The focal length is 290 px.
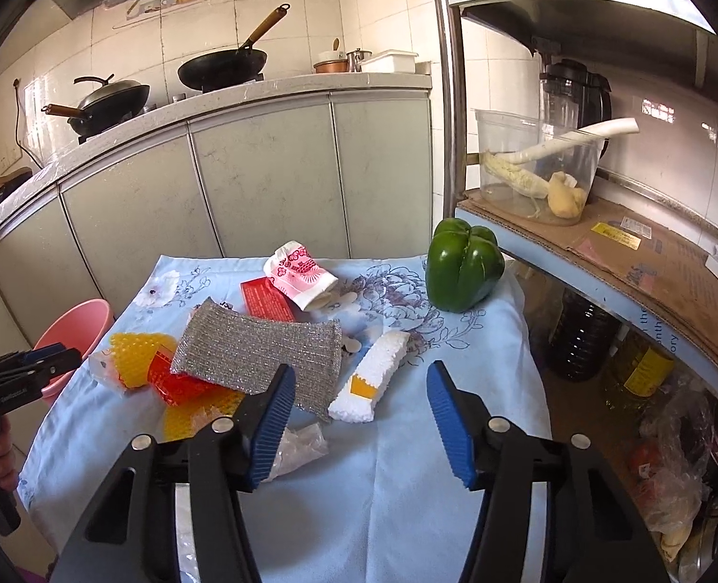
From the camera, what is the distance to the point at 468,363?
23.9cm

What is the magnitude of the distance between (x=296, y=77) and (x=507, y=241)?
65.8 cm

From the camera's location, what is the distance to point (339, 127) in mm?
759

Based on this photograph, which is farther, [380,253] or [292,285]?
[380,253]

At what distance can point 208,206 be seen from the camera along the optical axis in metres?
0.677

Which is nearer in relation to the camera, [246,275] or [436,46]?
[246,275]

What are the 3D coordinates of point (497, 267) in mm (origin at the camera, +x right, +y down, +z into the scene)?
(126, -22, 246)

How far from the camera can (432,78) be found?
793mm

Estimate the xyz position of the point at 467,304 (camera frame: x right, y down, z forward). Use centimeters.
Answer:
(10.7, 1.3, 27.6)

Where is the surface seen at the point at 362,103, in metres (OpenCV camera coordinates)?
(0.009, -0.565, 0.750)

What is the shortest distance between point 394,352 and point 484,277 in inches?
4.16

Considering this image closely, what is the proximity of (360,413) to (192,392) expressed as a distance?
134 millimetres

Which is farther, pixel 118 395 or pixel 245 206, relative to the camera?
pixel 245 206

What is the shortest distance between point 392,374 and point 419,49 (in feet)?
3.543

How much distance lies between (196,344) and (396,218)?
36.66 inches

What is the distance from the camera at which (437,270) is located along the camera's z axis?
268 millimetres

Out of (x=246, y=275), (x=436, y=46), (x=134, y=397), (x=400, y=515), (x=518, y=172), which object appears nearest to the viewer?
(x=400, y=515)

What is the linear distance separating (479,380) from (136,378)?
0.305m

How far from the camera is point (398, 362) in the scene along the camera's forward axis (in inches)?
9.13

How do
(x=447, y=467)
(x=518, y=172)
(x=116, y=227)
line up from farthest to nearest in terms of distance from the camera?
(x=116, y=227) → (x=518, y=172) → (x=447, y=467)

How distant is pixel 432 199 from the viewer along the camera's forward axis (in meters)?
1.077

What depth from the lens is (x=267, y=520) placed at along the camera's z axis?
14.3 centimetres

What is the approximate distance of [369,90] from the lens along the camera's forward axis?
2.421ft
